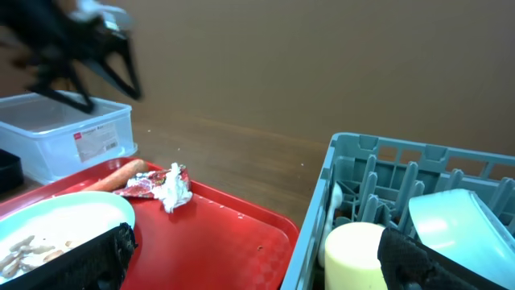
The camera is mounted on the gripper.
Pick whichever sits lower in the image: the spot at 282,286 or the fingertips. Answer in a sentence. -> The spot at 282,286 is lower in the image.
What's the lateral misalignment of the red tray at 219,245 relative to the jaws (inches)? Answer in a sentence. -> Seen from the wrist camera, the red tray at 219,245 is offset from the fingertips by 1.9in to the left.
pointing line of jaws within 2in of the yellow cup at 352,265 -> no
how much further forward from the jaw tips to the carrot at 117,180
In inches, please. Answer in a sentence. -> In the pointing direction, the distance still to close between the jaws and the carrot at 117,180 is 11.6in.
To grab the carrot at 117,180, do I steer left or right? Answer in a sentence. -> For alignment with the carrot at 117,180, the direction of travel is left.
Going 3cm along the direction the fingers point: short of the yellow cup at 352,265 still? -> yes
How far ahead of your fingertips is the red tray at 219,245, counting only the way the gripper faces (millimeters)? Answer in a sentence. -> The fingertips would come level with the red tray at 219,245 after a forward move of 179mm.
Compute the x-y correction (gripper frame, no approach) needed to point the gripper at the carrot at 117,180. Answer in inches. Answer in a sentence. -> Aligning the claw with the carrot at 117,180 in the tool frame takes 9.1in to the left and 6.4in down.
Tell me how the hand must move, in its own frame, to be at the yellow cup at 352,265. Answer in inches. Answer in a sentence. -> Measured from the fingertips in gripper coordinates, the yellow cup at 352,265 lies 2.8in to the right, 3.4in down and 2.5in forward.
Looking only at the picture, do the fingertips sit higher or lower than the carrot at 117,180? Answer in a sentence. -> The fingertips are lower in the picture.
